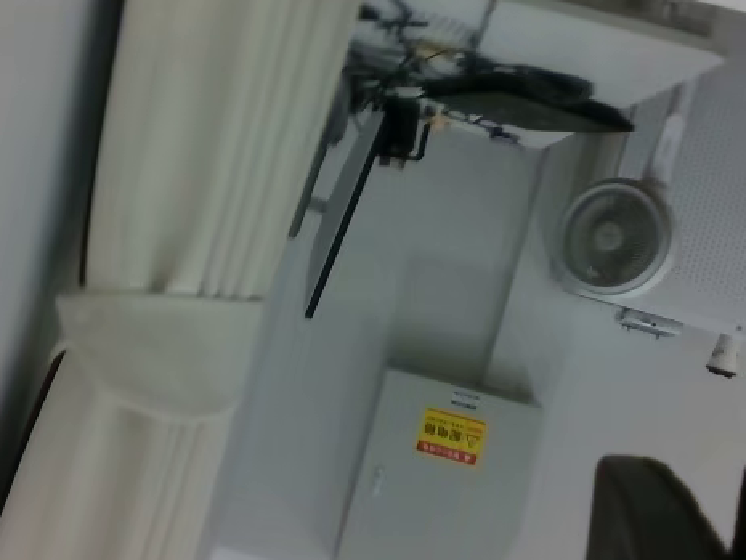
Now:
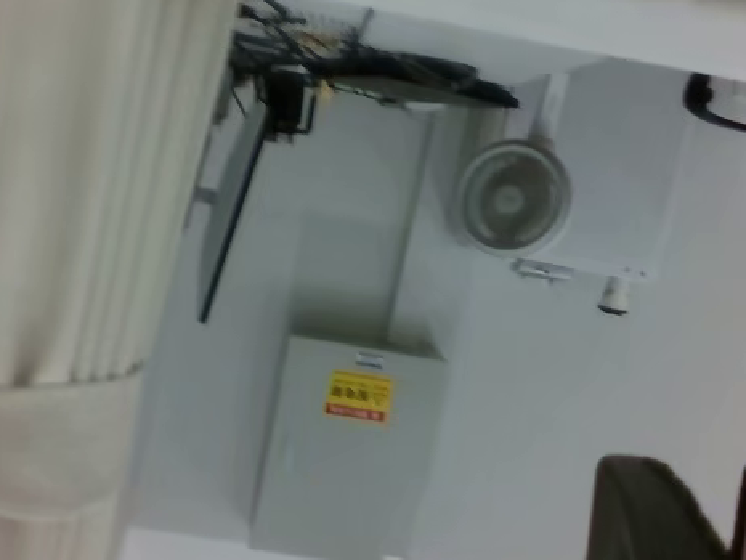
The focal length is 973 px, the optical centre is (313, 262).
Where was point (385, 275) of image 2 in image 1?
[486, 316]
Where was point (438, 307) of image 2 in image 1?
[538, 352]
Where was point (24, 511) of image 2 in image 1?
[150, 406]
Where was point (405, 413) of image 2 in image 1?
[497, 457]
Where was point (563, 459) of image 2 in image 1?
hidden
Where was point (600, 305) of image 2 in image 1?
[709, 365]
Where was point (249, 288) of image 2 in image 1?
[349, 319]
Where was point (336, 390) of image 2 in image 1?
[428, 428]
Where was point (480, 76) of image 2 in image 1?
[595, 94]
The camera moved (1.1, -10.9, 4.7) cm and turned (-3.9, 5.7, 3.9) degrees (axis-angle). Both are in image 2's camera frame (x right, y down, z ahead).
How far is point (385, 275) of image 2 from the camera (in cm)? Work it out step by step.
Match in image 1: (486, 316)
Lens distortion: small
Corrected for the turn = (486, 316) rotated by (3.9, -5.7, -3.9) degrees = (388, 241)
Parallax in y = 241 - 275 = -34 px
Pixels from centre = 241 - 262 = -21 px
Depth = (focal length * move down - pixels from centre * move ahead) / parallax = (973 * (-10.9) - (-21) * 4.7) / (-34) = (-10605.7 - (-98.7)) / (-34) = -10507 / (-34) = 309.0 cm
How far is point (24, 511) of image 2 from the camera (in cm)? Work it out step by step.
Match in image 1: (150, 406)
Lens distortion: small
Corrected for the turn = (150, 406) rotated by (3.9, -5.7, -3.9) degrees = (58, 355)
Parallax in y = 355 - 511 = -156 px
Pixels from centre = 355 - 262 = 93 px
Depth = (focal length * move down - pixels from centre * move ahead) / parallax = (973 * (-10.9) - 93 * 4.7) / (-156) = (-10605.7 - 437.1) / (-156) = -11042.8 / (-156) = 70.8 cm
